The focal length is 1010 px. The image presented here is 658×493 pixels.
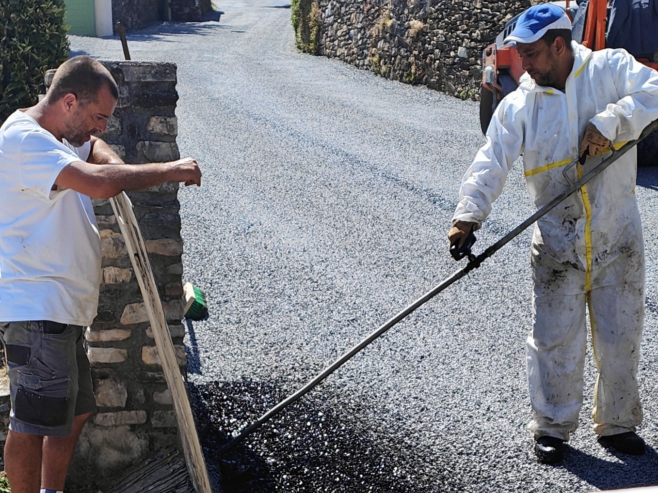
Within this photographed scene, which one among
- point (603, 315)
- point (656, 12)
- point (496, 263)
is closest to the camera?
point (603, 315)

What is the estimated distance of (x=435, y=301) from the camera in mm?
6423

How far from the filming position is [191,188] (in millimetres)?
9172

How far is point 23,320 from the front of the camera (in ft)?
12.1

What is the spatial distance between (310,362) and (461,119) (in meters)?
8.05

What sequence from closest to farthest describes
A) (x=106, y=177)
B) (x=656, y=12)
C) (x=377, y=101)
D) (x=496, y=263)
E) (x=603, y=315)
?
(x=106, y=177) → (x=603, y=315) → (x=496, y=263) → (x=656, y=12) → (x=377, y=101)

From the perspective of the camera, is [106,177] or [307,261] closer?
[106,177]

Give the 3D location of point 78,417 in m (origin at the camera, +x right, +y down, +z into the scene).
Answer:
(-0.99, 0.68, 4.07)

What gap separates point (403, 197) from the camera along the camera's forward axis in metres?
8.94

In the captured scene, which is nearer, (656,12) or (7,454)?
(7,454)

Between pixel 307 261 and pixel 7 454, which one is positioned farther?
pixel 307 261

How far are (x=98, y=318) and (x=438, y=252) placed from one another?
3440 mm

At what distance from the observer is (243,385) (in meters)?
5.19

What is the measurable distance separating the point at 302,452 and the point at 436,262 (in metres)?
2.90

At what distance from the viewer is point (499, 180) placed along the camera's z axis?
430 cm

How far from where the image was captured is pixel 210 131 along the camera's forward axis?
39.6ft

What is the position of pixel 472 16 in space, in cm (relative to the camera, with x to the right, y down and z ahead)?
(216, -346, 1518)

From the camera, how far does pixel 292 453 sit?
14.7 feet

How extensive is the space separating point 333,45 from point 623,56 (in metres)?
16.4

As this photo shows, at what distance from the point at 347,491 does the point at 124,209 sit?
4.74 feet

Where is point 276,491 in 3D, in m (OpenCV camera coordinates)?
(-0.22, 1.02, 4.18)

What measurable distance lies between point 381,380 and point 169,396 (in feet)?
3.84

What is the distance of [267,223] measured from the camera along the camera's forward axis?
8295 mm
